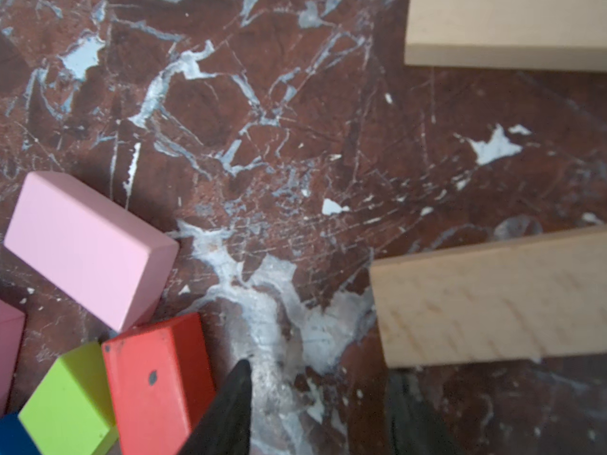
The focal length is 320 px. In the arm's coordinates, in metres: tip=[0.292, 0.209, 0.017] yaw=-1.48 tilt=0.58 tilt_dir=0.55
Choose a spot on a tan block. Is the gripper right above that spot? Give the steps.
Tan block: at (564, 294)
Going straight down, the gripper lands at: (320, 361)
Offset right in the image ≈ 0.063 m
Offset up in the image ≈ 0.026 m
Image right, in the arm's axes = (cos(yaw), sin(yaw)) = (cos(-1.48), sin(-1.48)) = (0.091, -0.996)
Image up, in the arm's axes = (-sin(yaw), cos(yaw)) = (0.996, 0.091)
Move = offset right × image right + offset up × image up = 0.063 × (0.091, -0.996) + 0.026 × (0.996, 0.091) = (0.032, -0.060) m
Goal = tip + move = (0.292, 0.209) + (0.032, -0.060) = (0.324, 0.149) m
Distance to move = √(0.032² + (-0.060)²) = 0.068 m
Lined up (within 0.02 m)? 0.068 ≥ 0.02, so no
